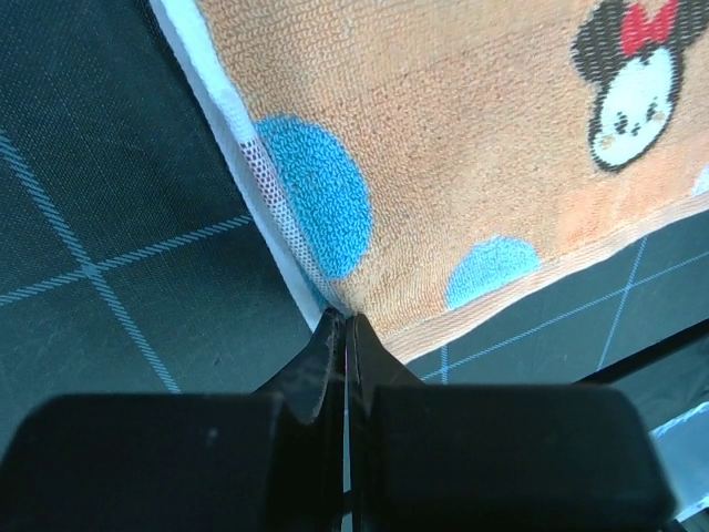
the spot at 99,62 depth (from camera):
4 in.
estimated depth of the spot at 142,390:
6 in.
the spot at 445,174 observed depth:
5 in.
